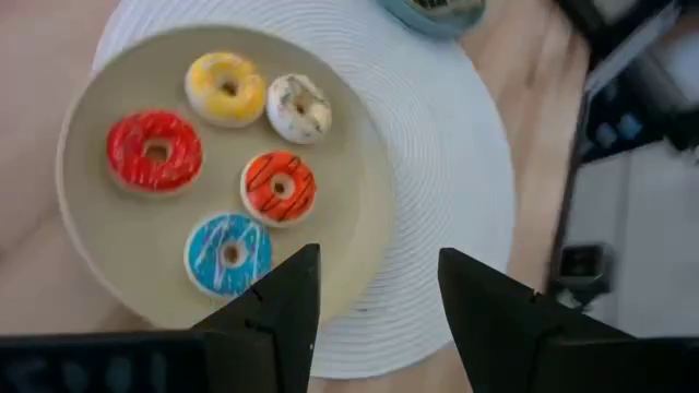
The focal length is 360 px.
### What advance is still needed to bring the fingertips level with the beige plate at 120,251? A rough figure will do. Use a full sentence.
Projected onto the approach axis, the distance from the fingertips to the beige plate at 120,251 comes to 6 centimetres.

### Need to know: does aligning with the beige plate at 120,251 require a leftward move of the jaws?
yes

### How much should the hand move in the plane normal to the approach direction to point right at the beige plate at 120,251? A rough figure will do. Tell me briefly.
Move 13 centimetres to the left and 3 centimetres down.

